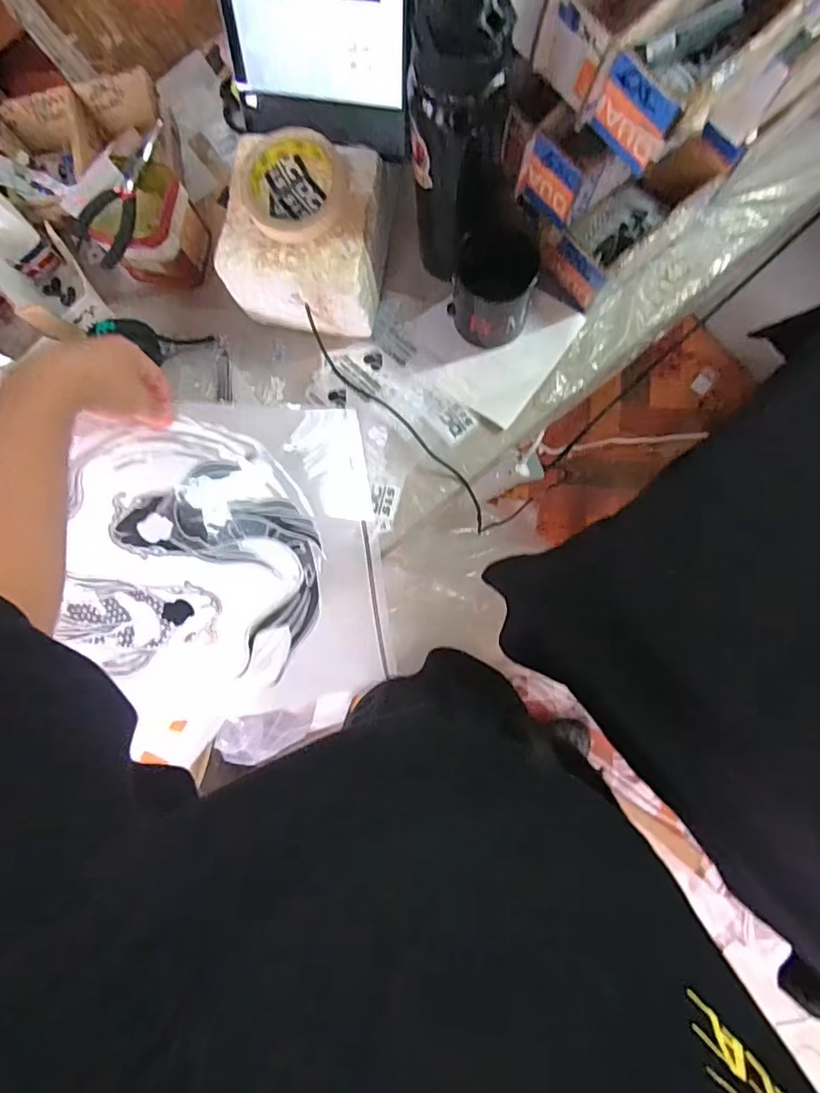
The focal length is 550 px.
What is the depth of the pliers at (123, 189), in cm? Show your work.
Edges: (163, 124), (75, 239)
True size parallel to the image plane ≈ 14.0 cm
Size in pixels = √((163 − 75)² + (239 − 124)²) = 145 px
Depth = focal length × true size / size in pixels = 550 × 14.0 / 145 = 53.1 cm
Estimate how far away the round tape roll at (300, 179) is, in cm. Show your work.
Edges: (293, 128), (293, 244)
True size parallel to the image plane ≈ 10.5 cm
Size in pixels = 244 − 128 = 116 px
Depth = focal length × true size / size in pixels = 550 × 10.5 / 116 = 49.8 cm
